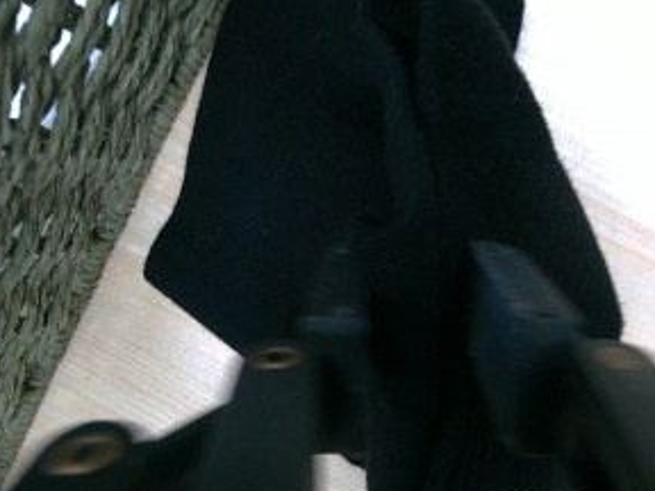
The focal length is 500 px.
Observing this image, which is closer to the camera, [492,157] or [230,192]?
[492,157]

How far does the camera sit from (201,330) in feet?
0.547

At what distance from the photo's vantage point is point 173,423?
17.2 centimetres

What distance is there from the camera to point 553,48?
139 millimetres

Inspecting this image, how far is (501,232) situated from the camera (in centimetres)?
12.1

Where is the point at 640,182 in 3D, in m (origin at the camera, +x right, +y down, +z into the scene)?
(0.092, -0.018, 0.137)

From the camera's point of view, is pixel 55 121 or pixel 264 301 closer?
pixel 55 121

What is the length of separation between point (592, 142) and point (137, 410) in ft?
0.559

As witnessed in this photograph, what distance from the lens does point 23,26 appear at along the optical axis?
3.88 inches

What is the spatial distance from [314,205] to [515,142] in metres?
0.060

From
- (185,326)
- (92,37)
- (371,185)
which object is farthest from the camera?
(185,326)

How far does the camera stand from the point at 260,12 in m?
0.143

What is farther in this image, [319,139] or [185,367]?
[185,367]

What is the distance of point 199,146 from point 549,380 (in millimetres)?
124

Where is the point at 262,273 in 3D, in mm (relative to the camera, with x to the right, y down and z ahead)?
(-19, 9, 153)

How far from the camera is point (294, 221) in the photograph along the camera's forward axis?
150 mm

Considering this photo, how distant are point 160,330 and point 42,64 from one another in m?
0.091

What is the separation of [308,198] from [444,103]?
0.051 meters

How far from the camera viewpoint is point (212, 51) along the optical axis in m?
0.152

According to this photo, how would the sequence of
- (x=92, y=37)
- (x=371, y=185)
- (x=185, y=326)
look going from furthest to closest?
1. (x=185, y=326)
2. (x=371, y=185)
3. (x=92, y=37)

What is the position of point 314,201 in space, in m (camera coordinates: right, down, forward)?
(-0.003, -0.013, 0.148)

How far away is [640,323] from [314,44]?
0.415ft

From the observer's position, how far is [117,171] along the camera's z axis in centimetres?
14.8
